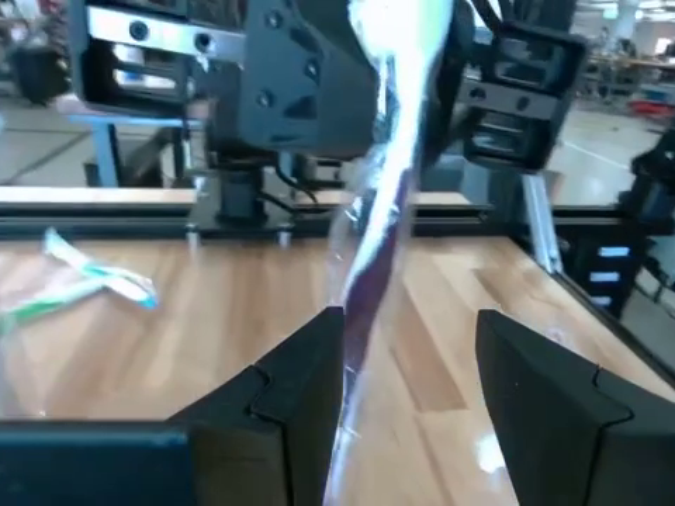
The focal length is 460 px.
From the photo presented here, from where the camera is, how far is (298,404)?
6.5 cm

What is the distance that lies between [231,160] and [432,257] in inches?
10.53

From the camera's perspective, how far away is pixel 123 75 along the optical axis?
0.554 ft

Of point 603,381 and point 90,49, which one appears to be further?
point 90,49

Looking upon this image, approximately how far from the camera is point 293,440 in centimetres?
6.3

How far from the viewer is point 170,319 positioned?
0.422m

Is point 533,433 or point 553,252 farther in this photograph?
point 553,252

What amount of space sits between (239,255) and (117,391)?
0.233 metres

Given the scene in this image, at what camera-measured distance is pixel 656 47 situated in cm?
406.4

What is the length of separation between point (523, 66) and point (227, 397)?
0.559 ft

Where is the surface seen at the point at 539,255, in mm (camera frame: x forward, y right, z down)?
(558, 255, 3)

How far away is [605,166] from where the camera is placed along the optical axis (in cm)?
374.5

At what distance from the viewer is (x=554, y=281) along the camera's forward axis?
517mm

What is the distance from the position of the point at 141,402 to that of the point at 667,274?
2.650 metres

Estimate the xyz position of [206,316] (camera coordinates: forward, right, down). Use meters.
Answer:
(0.429, -0.121, 0.059)

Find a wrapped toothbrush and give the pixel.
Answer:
(387,184)

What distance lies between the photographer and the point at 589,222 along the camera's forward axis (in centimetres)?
63.5

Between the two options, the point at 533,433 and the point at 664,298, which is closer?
the point at 533,433
